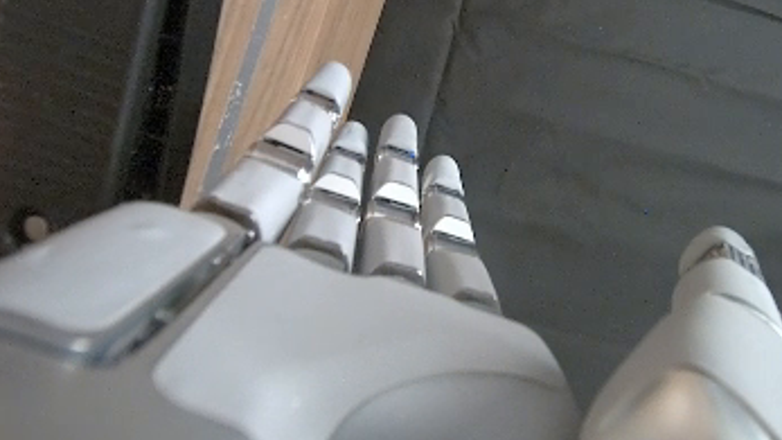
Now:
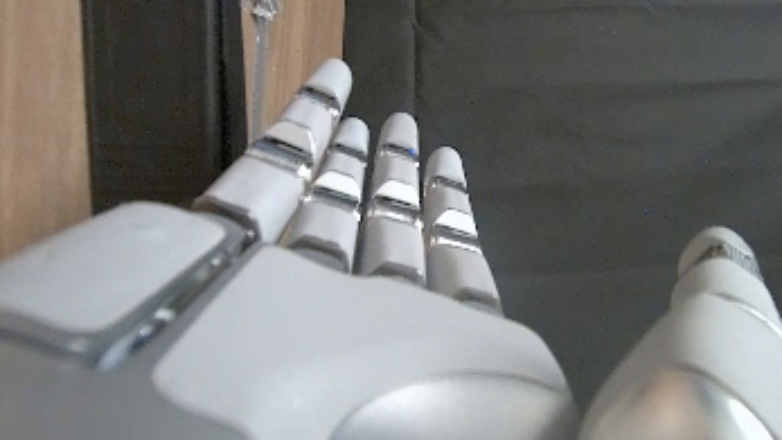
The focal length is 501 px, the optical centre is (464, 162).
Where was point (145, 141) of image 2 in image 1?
[61, 19]
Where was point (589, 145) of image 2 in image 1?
[603, 202]
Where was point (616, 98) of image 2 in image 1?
[643, 161]
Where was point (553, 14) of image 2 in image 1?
[599, 56]
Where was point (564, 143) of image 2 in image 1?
[578, 192]
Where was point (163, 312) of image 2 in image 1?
on the gripper
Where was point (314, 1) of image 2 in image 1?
out of view
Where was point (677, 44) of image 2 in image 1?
[721, 125]
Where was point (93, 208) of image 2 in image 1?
out of view
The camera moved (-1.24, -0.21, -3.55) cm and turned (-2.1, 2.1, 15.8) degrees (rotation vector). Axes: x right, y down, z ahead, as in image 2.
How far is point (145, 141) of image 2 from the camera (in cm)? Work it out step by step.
In image 1: (61, 19)
Lens distortion: small, but non-square pixels can throw off triangulation
Depth by eye ~ 15.9 cm
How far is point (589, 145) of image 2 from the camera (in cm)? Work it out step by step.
In image 1: (603, 202)
Lens distortion: small
With the camera's turn undone = (603, 202) rotated by (2.1, -2.1, -15.8) degrees = (587, 147)
Disparity in x = 587 - 589 = -2 px, too small to triangulate
Depth by eye ~ 60.0 cm
